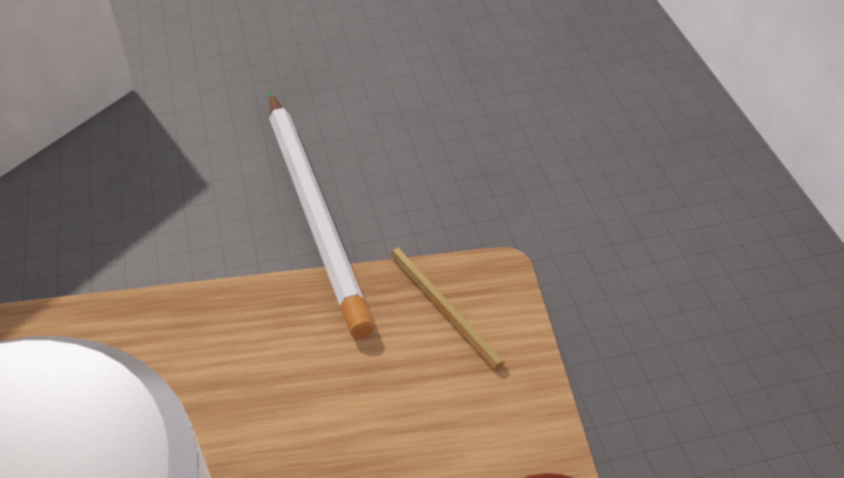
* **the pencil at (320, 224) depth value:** 338 millimeters
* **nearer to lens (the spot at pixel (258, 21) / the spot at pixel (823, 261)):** The spot at pixel (823, 261)
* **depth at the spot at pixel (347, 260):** 330 millimeters
